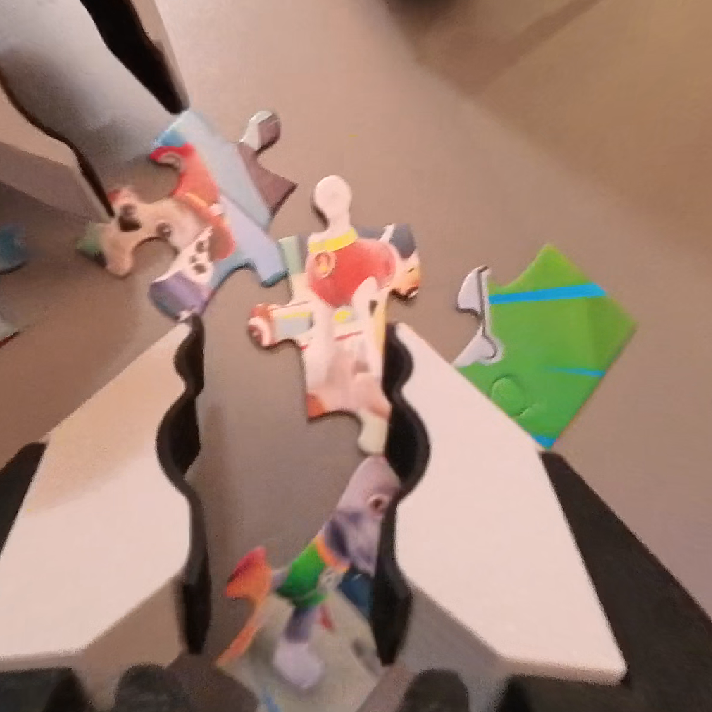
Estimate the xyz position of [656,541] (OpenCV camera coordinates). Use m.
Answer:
(0.100, 0.063, 0.202)

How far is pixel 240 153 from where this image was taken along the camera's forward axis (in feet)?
0.601

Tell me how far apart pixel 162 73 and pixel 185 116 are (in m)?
0.030

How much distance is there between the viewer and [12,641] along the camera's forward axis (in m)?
0.059

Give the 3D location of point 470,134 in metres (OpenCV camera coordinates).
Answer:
(0.038, -0.076, 0.203)

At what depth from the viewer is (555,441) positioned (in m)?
0.198

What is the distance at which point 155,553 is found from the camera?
2.78 inches

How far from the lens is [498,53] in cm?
20.9

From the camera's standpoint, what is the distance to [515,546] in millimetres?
77

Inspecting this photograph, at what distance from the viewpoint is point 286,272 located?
182mm

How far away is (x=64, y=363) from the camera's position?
0.536 feet

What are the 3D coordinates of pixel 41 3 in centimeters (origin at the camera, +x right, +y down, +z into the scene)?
(-10.0, -11.1, 17.3)

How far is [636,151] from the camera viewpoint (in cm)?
21.8

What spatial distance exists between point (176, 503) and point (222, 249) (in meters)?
0.115
